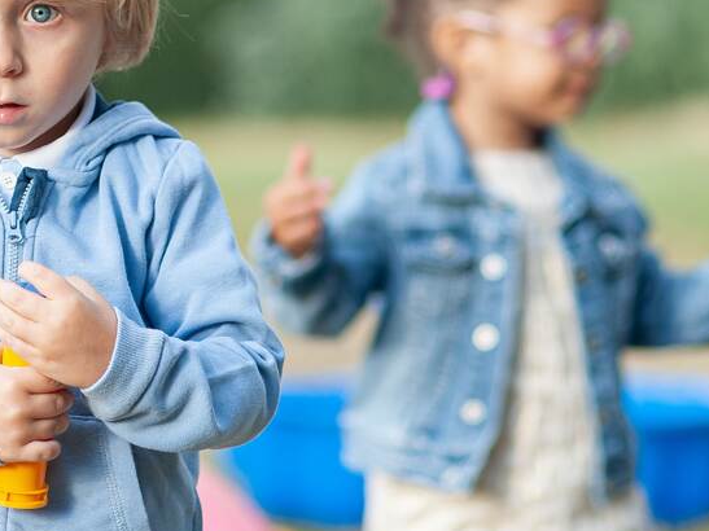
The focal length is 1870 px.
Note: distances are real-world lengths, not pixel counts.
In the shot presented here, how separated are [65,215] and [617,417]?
5.26 feet

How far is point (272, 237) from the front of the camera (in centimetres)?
331

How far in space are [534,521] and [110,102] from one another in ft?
4.77

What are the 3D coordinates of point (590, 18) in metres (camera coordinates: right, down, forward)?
(0.44, -0.46, 3.55)

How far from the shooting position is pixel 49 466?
6.72ft

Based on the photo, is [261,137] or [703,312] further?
[261,137]

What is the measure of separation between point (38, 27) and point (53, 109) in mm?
100

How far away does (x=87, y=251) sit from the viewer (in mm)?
2068

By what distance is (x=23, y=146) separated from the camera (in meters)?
2.12

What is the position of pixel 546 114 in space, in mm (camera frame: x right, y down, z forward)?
(359, -284, 3542)

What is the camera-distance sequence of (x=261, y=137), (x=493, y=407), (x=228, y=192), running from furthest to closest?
(x=261, y=137) → (x=228, y=192) → (x=493, y=407)

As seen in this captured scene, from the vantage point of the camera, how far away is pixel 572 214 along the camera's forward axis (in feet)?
11.4

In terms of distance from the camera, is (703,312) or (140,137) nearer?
(140,137)

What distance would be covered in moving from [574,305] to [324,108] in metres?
20.2

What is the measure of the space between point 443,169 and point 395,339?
0.33m

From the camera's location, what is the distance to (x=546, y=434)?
3401mm

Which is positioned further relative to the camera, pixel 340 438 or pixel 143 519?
pixel 340 438

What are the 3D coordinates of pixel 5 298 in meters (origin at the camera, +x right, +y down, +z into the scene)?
(-0.35, 0.03, 1.87)

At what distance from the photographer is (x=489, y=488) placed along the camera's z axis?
339 centimetres

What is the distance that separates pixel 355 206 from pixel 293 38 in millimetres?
20214

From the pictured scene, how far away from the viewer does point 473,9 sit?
358 centimetres

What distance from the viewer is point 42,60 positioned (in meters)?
2.04

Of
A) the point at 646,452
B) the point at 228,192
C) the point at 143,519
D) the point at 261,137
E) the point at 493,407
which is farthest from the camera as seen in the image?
the point at 261,137
